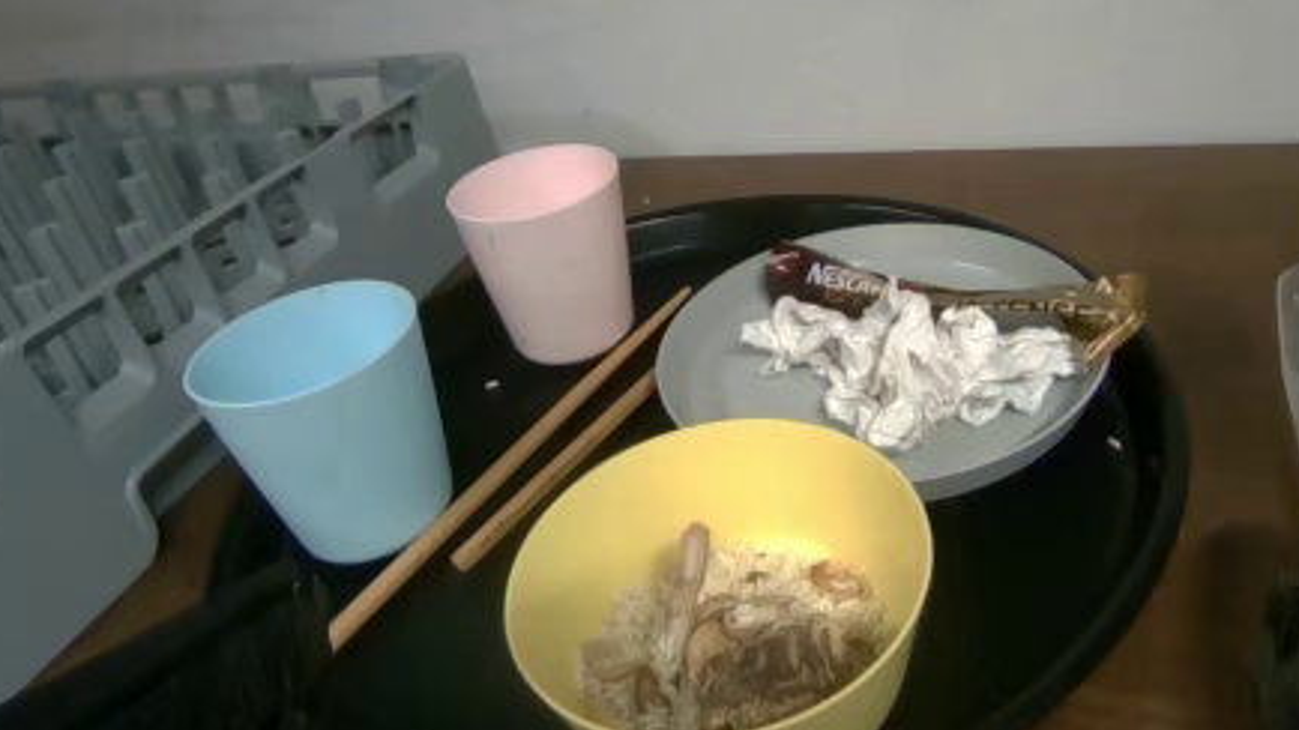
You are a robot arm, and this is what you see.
**Question:** Suppose the pink cup at pixel (576, 237) and the light-blue cup at pixel (285, 411) swapped spots. In the image, which side of the pink cup at pixel (576, 237) would the light-blue cup at pixel (285, 411) then be on: left or right?
**Answer:** right

**Question:** Dragging the mouse pointer from the light-blue cup at pixel (285, 411) to the pink cup at pixel (576, 237) in this image, which way would it move, right or left?
**Answer:** right

**Question:** Treated as a south-up map, would the light-blue cup at pixel (285, 411) lie to the south of the pink cup at pixel (576, 237)?
**Answer:** no

**Question:** To centre the grey-green plate at pixel (956, 258) in the photo, should the grey-green plate at pixel (956, 258) be slid right or left, as seen from the camera?
**Answer:** left

**Question:** If someone blew on the grey-green plate at pixel (956, 258) from the side facing away from the middle of the photo, which way would it drift in the image, left or right?
**Answer:** left

